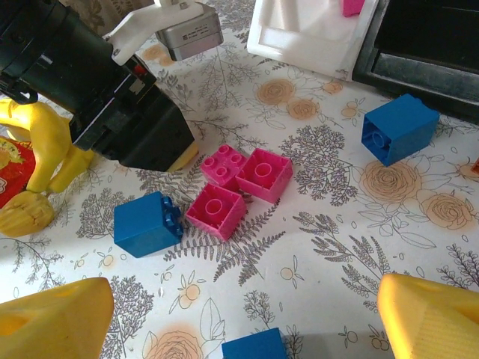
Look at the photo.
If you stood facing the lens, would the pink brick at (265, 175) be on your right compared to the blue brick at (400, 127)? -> Yes
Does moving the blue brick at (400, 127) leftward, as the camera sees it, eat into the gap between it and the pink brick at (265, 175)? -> Yes
